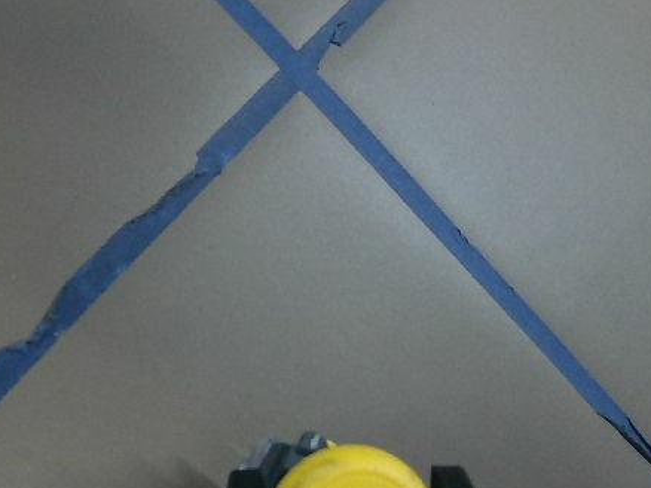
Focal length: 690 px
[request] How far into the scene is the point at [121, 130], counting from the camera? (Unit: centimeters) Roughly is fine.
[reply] approx. 22 centimeters
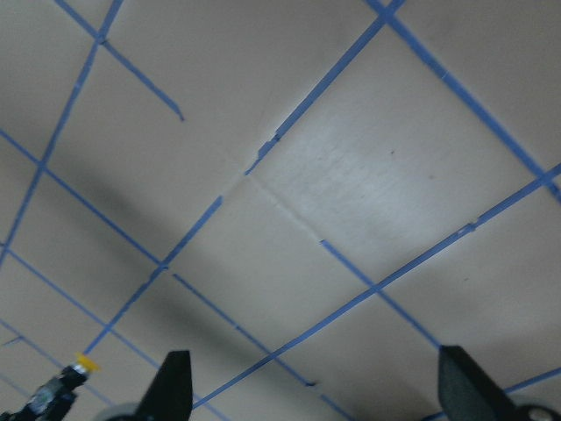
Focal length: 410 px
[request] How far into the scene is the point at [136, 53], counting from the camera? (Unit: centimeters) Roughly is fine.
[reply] approx. 49 centimeters
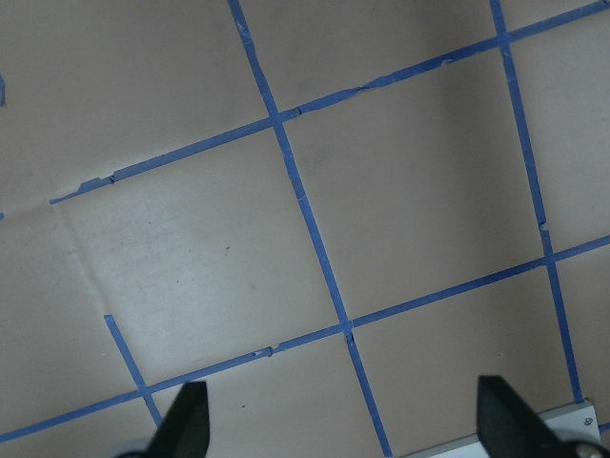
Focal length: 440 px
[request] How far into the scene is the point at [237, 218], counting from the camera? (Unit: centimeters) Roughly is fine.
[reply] approx. 47 centimeters
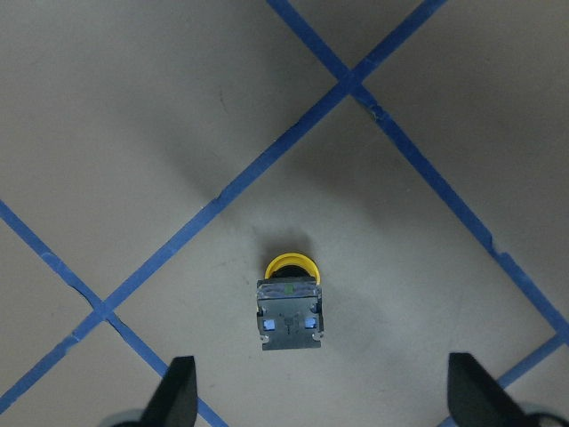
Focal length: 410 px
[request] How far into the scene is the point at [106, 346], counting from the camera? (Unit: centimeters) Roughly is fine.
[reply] approx. 30 centimeters
